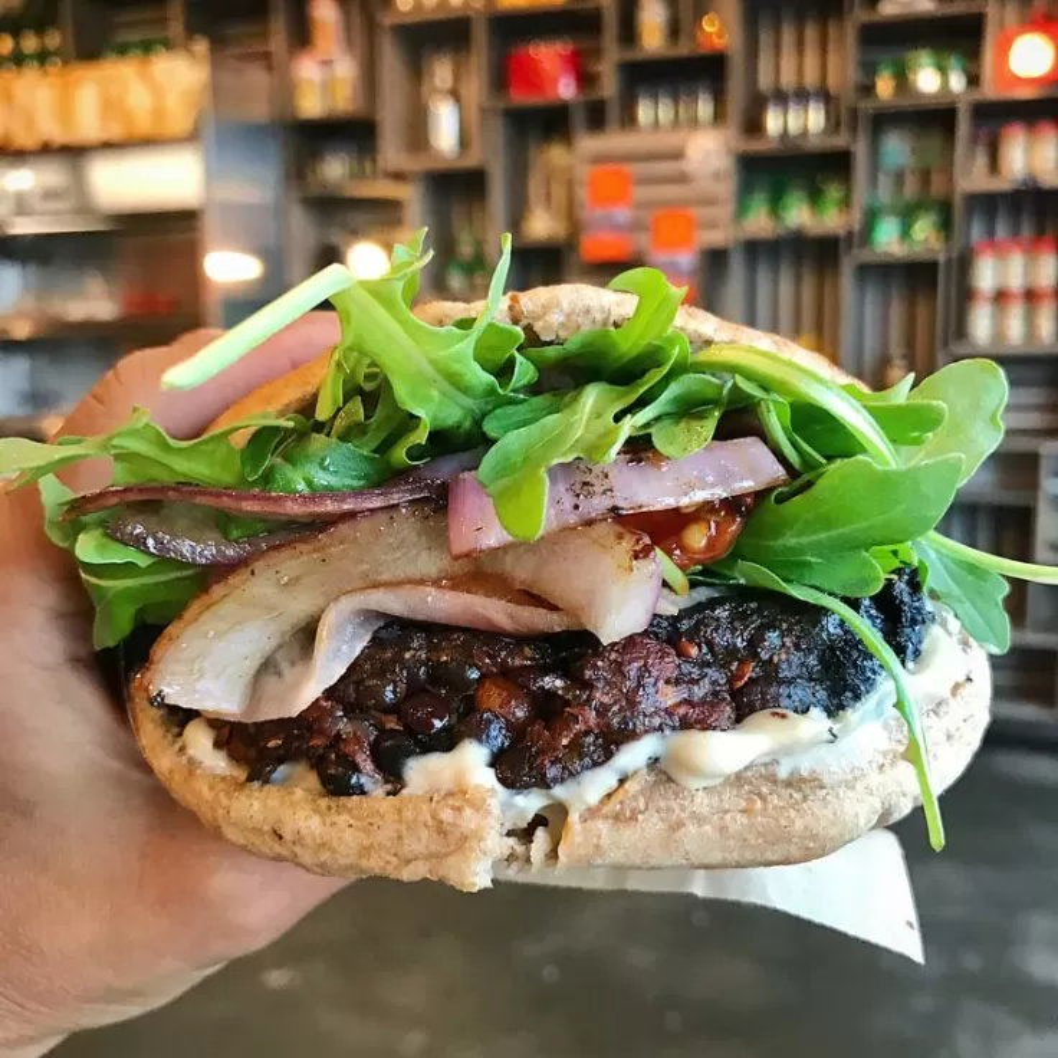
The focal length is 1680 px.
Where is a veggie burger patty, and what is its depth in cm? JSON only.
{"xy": [575, 686], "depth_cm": 21.6}
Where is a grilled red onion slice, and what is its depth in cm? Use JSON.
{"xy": [383, 561], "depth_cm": 22.0}
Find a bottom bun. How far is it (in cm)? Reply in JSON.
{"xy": [597, 831], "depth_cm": 21.0}
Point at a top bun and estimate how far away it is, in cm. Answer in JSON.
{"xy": [549, 329], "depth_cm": 21.8}
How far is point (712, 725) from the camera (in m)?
0.216
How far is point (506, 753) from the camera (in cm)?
21.4
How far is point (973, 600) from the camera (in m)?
0.253
